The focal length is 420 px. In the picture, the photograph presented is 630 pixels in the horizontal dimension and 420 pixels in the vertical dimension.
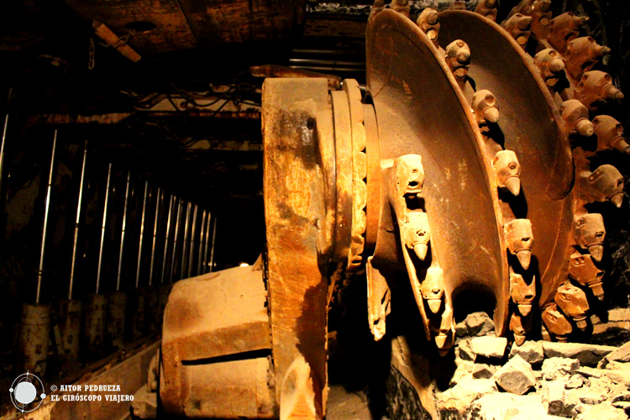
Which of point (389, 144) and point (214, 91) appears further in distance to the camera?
point (214, 91)

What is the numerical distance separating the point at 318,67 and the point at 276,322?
8.60ft

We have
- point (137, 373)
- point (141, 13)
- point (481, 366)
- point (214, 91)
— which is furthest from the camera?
point (214, 91)

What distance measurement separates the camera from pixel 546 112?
4.69ft

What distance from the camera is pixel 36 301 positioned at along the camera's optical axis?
3.50m

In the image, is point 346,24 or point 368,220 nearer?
point 368,220

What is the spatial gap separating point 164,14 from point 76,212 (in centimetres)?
242

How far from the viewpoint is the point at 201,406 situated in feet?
7.12

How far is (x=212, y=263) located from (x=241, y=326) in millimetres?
8569

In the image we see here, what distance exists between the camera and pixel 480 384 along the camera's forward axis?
1478 millimetres

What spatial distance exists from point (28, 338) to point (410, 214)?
353cm

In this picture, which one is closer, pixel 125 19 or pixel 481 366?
pixel 481 366

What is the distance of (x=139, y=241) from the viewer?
18.9 ft

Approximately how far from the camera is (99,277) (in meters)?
4.55

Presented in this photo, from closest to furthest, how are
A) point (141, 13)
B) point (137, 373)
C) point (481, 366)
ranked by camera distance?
point (481, 366) → point (141, 13) → point (137, 373)

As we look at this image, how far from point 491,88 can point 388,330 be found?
4.70ft

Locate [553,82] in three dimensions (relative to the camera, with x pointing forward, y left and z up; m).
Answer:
(1.44, -0.82, 0.44)

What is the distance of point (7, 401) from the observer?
9.31 feet

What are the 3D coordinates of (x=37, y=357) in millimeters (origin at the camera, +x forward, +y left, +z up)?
(3406, 2244, -1191)

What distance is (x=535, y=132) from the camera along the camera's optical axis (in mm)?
1471

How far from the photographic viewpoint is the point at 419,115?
1.51 metres

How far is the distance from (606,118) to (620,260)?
61 cm

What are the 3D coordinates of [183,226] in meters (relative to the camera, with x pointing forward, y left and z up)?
(7.91, 2.47, -0.31)
